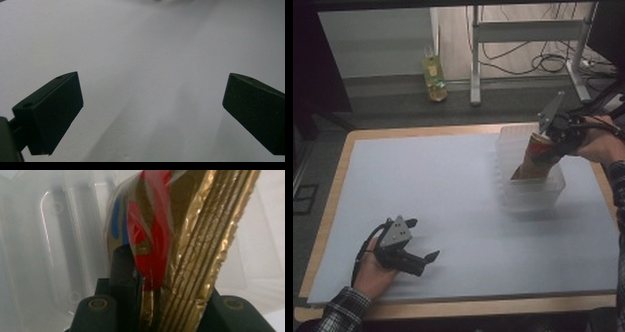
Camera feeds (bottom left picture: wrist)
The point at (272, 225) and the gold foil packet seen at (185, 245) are 201 millimetres apart.
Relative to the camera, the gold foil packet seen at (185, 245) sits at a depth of 64 millimetres.
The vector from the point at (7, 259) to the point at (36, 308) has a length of 54 millimetres.
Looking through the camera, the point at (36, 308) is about 230 millimetres away.
